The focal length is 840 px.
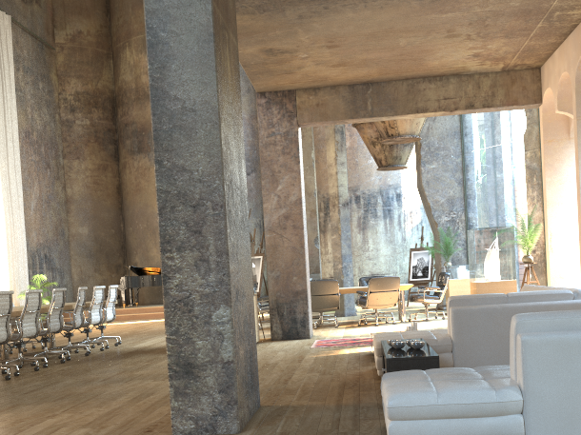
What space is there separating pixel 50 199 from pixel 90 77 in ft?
15.6

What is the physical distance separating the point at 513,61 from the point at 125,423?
8623 millimetres

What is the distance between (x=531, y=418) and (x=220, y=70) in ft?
9.58

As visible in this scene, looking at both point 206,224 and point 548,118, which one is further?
point 548,118

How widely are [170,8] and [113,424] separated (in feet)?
9.46

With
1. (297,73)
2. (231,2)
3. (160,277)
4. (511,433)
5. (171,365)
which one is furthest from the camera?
(160,277)

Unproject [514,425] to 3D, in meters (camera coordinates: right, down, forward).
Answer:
(1.14, 1.05, 4.18)

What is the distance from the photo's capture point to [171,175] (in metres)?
5.39

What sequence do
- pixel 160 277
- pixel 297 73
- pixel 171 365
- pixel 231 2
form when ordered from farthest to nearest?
pixel 160 277
pixel 297 73
pixel 231 2
pixel 171 365

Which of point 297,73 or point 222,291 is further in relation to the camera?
point 297,73

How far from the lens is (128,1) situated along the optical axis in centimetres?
2789

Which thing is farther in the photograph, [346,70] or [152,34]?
[346,70]

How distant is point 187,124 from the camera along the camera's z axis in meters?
5.41

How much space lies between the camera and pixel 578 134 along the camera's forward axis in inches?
430

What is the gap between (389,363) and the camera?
5.86 metres

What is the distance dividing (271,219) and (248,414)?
7.52 meters

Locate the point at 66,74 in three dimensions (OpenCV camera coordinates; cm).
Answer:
(-734, -463, 2783)

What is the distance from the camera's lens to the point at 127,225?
28215mm

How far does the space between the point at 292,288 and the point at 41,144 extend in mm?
15193

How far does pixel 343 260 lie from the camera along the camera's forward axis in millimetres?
18984

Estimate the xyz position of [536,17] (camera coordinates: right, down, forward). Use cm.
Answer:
(289, -233, 1028)

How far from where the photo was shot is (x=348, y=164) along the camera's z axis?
2652 centimetres

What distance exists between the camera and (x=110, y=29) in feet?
96.2
